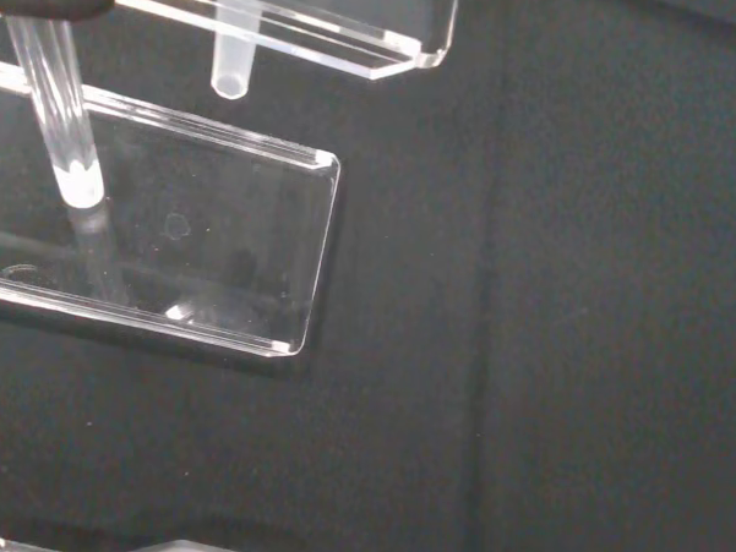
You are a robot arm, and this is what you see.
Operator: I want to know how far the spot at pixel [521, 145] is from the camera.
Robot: Around 37.0 centimetres
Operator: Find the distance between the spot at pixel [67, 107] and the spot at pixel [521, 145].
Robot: Around 21.5 centimetres
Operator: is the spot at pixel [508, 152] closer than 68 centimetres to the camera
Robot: Yes
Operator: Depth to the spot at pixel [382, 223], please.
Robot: Around 33.6 centimetres
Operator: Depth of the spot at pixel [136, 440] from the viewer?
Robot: Around 27.9 centimetres
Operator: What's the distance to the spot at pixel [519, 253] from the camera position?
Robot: Around 34.8 centimetres
